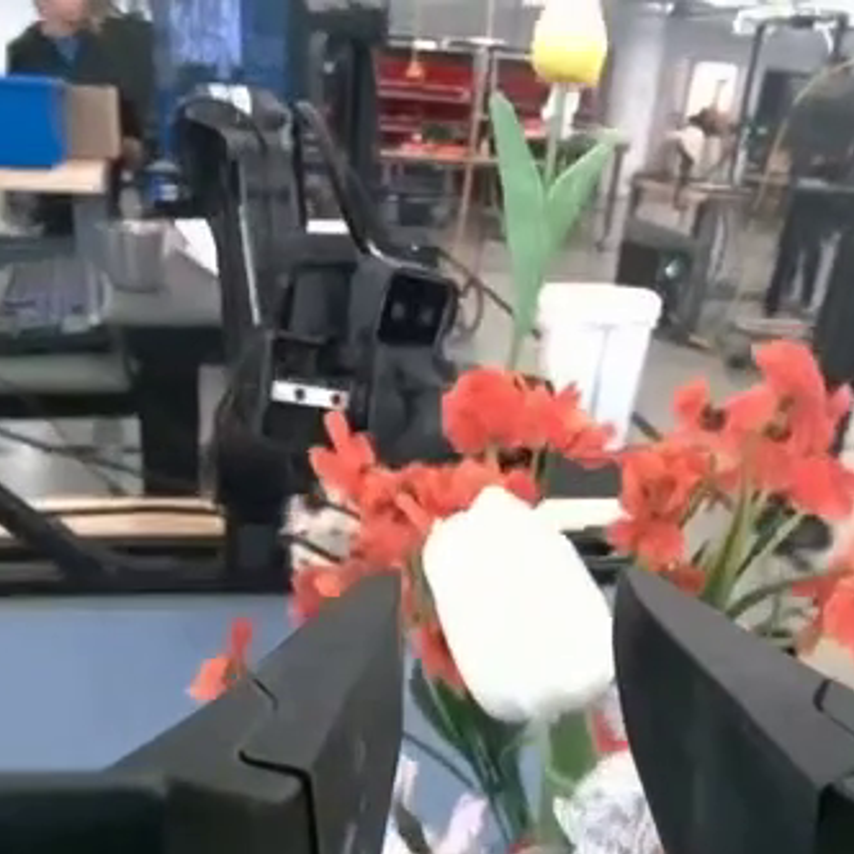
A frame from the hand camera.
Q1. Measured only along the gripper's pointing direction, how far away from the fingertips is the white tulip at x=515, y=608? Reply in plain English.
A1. Estimated 5 centimeters.

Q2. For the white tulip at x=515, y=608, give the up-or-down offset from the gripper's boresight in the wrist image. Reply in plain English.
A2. 3 centimeters down in the wrist view.

